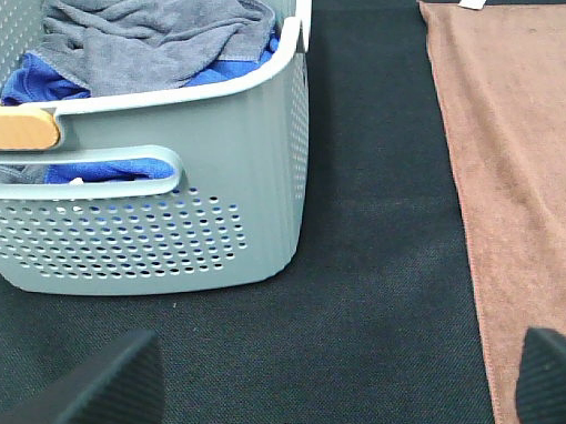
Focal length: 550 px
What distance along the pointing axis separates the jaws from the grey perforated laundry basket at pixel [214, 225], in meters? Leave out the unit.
0.235
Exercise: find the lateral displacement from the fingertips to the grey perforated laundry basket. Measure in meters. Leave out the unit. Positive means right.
-0.079
